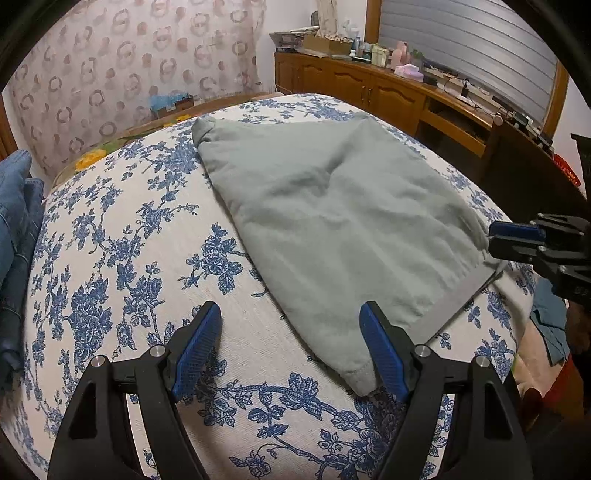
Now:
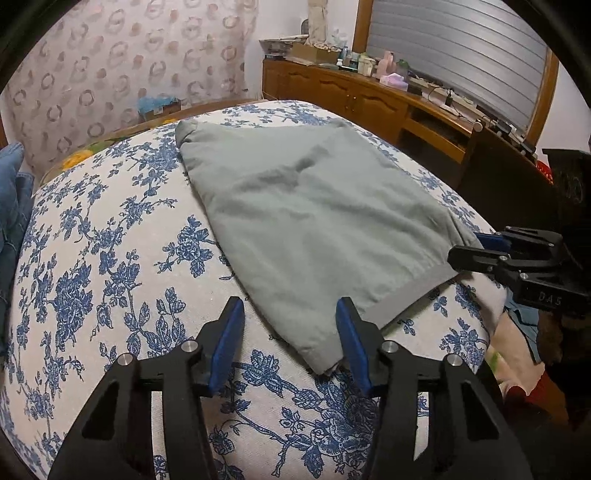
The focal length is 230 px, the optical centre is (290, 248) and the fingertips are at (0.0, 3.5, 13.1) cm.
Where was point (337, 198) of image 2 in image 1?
[369, 201]
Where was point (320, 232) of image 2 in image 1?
[357, 240]
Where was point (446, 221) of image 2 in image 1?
[477, 224]
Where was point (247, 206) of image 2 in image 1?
[279, 213]
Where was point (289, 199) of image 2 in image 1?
[322, 204]
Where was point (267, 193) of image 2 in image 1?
[299, 198]
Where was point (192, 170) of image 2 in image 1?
[214, 173]
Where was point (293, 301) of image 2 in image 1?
[332, 319]
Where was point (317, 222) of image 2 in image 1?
[352, 229]
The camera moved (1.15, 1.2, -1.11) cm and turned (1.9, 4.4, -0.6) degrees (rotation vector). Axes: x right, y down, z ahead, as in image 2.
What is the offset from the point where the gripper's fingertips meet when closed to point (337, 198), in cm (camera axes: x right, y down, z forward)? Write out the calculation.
Same point in image 1: (369, 201)
Lens distortion: too large to triangulate
Depth by eye: about 17.6 cm
Right of the camera = (x - centre x) * depth / focal length = (337 - 290) * 17.6 / 230 = 3.6 cm
Down from the camera = (y - centre y) * depth / focal length = (198 - 248) * 17.6 / 230 = -3.8 cm
From the fingertips = (right, down, depth) - fingertips = (3.6, -3.8, 17.6) - (0.0, 3.5, 13.1) = (3.6, -7.3, 4.5) cm
Between the fingers? no
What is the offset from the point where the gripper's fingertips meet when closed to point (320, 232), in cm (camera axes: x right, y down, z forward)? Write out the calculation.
Same point in image 1: (357, 240)
Lens distortion: too large to triangulate
Depth by eye: about 15.3 cm
Right of the camera = (x - centre x) * depth / focal length = (320 - 290) * 15.3 / 230 = 2.0 cm
Down from the camera = (y - centre y) * depth / focal length = (232 - 248) * 15.3 / 230 = -1.1 cm
From the fingertips = (right, down, depth) - fingertips = (2.0, -1.1, 15.3) - (0.0, 3.5, 13.1) = (2.0, -4.6, 2.2) cm
Between the fingers? no
